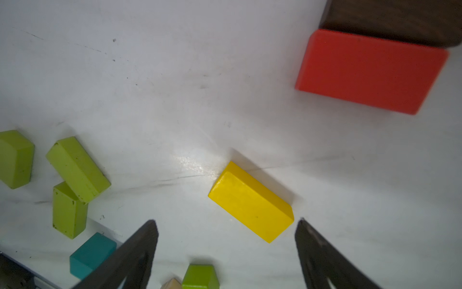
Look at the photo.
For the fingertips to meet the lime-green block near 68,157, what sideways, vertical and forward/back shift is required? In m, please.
0.148 left, 0.002 up and 0.069 forward
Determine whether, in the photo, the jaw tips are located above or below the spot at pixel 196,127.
Below
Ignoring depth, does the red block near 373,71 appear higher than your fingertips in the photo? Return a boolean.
True
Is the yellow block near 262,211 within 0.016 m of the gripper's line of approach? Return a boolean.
False
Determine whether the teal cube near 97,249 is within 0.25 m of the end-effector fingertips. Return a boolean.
True
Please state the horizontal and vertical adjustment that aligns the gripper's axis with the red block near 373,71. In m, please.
0.077 right and 0.078 up
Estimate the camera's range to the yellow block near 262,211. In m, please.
0.122
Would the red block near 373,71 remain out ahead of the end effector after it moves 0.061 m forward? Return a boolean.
False
